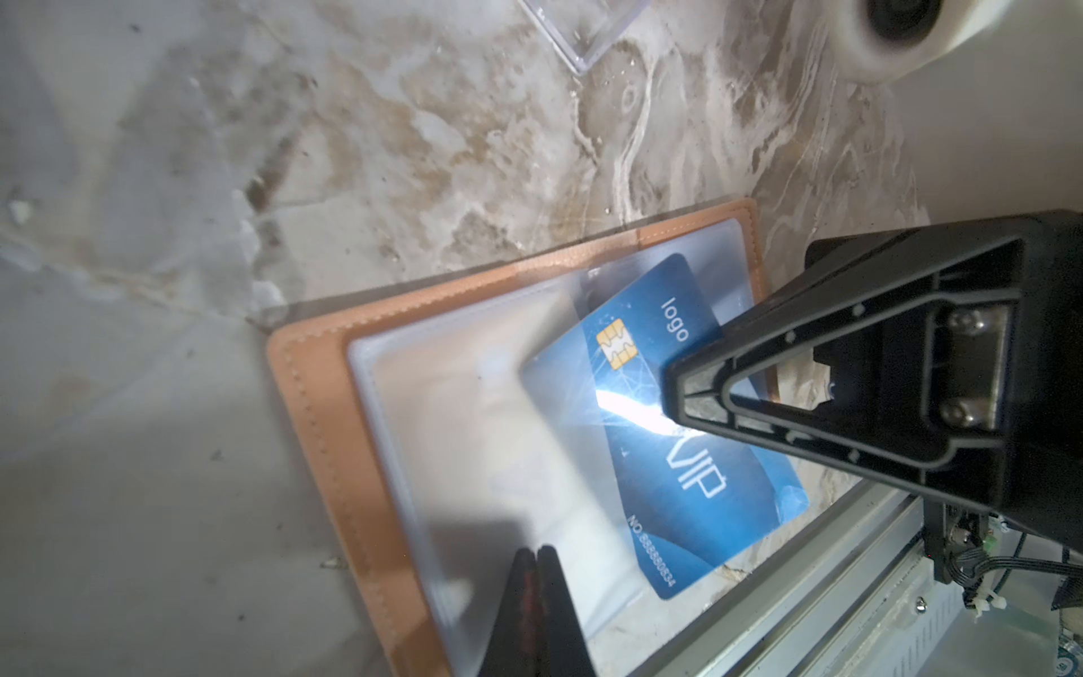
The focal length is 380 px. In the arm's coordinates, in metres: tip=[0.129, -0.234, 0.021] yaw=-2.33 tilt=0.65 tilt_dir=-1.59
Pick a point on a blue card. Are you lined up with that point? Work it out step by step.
Blue card: pixel (691, 469)
Going straight down, the gripper lands at: (508, 551)
Error right in the picture ≈ 0.051 m
Error up in the picture ≈ 0.018 m
Picture right, in the arm's axes = (cos(yaw), sin(yaw)) = (cos(-2.33), sin(-2.33)) = (-0.688, -0.725)
Picture up, in the arm's axes = (-sin(yaw), cos(yaw)) = (0.725, -0.688)
Move = error right × picture right + error up × picture up = 0.051 × (-0.688, -0.725) + 0.018 × (0.725, -0.688) = (-0.022, -0.049) m
Target = tip + move = (0.129, -0.234) + (-0.022, -0.049) = (0.107, -0.283) m
Distance to move = √((-0.022)² + (-0.049)²) = 0.054 m
Lined up (within 0.02 m)? 0.054 ≥ 0.02, so no
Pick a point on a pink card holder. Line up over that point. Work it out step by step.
Pink card holder: pixel (328, 446)
Going straight down, the gripper lands at: (508, 551)
Error right in the picture ≈ -0.043 m
Error up in the picture ≈ 0.032 m
Picture right, in the arm's axes = (cos(yaw), sin(yaw)) = (cos(-2.33), sin(-2.33)) = (-0.688, -0.725)
Picture up, in the arm's axes = (-sin(yaw), cos(yaw)) = (0.725, -0.688)
Move = error right × picture right + error up × picture up = -0.043 × (-0.688, -0.725) + 0.032 × (0.725, -0.688) = (0.053, 0.009) m
Target = tip + move = (0.129, -0.234) + (0.053, 0.009) = (0.182, -0.225) m
Distance to move = √(0.053² + 0.009²) = 0.054 m
Already lined up (within 0.02 m)? 0.054 ≥ 0.02, so no
